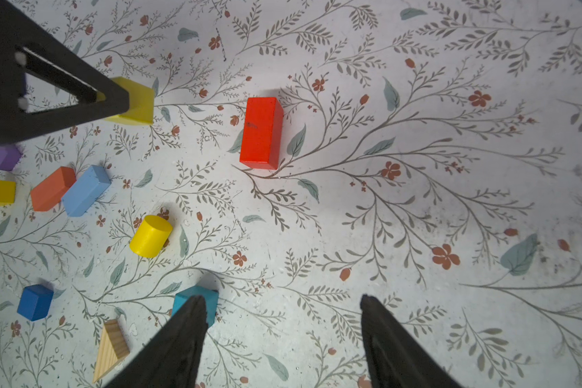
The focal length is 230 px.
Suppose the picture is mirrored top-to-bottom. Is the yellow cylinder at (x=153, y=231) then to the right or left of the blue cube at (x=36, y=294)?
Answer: Right.
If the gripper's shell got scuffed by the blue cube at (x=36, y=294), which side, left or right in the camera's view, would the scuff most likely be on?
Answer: Left.
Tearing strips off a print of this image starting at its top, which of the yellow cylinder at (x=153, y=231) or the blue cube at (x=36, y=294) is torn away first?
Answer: The yellow cylinder.
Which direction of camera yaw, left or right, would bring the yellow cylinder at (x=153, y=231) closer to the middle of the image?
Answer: Left.
